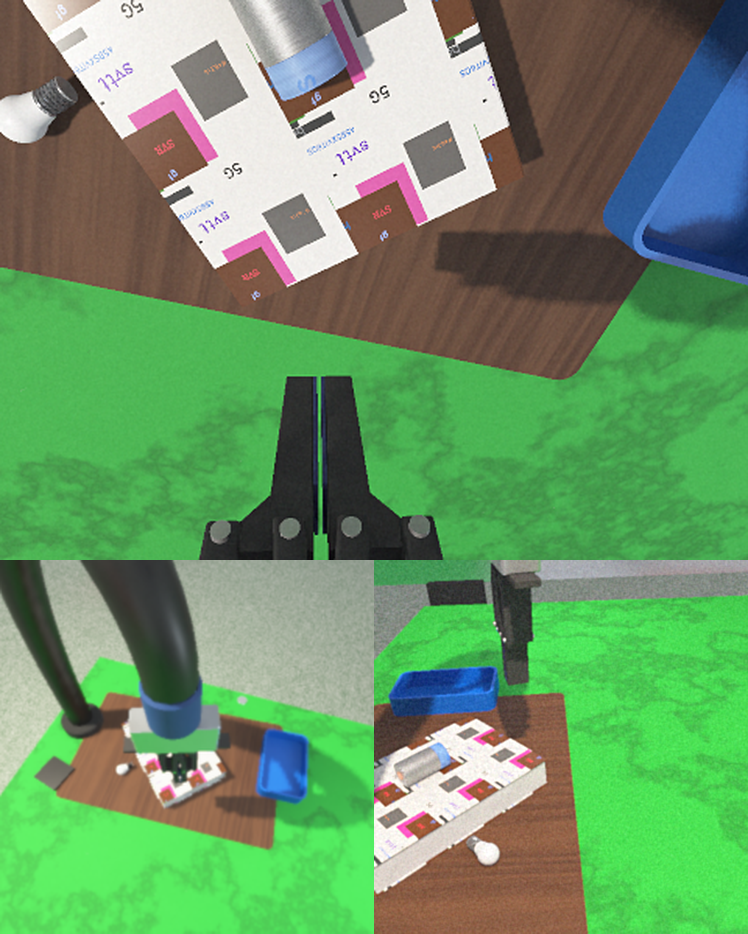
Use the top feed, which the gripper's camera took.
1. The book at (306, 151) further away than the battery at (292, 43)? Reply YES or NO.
YES
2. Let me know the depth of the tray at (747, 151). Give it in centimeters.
I'd say 26.1 centimeters.
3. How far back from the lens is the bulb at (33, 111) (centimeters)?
The bulb at (33, 111) sits about 19.4 centimeters away.
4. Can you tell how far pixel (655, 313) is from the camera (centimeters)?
31.2 centimeters from the camera.
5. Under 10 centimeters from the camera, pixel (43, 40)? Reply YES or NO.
NO
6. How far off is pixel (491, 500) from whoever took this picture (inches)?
Looks like 15.1 inches.
